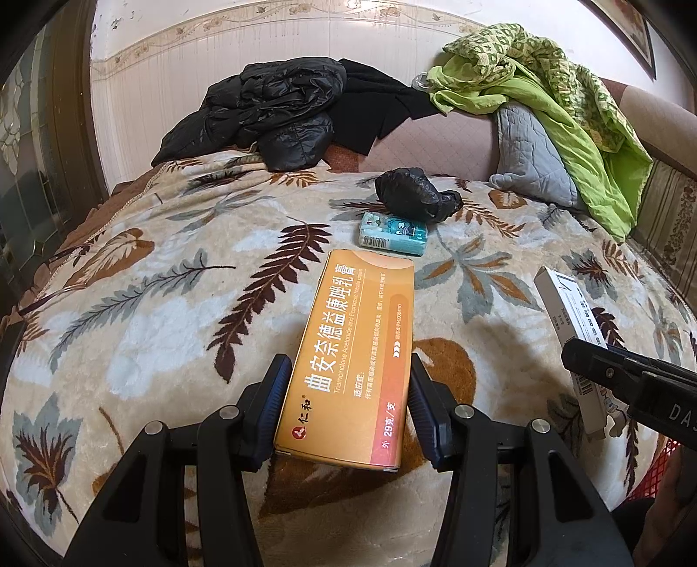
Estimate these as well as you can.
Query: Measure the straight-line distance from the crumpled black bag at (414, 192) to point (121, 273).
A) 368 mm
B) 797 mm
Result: A) 368 mm
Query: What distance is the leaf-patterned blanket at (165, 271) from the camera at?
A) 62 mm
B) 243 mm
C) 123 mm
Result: B) 243 mm
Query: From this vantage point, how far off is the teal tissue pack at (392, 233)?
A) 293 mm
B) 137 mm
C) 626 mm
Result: A) 293 mm
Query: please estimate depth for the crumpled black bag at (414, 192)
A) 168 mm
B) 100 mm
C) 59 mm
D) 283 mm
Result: D) 283 mm
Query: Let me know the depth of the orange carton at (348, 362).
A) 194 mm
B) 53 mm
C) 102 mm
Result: C) 102 mm
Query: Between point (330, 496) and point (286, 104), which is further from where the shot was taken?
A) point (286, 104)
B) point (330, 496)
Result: A) point (286, 104)
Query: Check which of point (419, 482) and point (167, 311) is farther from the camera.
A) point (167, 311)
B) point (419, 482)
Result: A) point (167, 311)
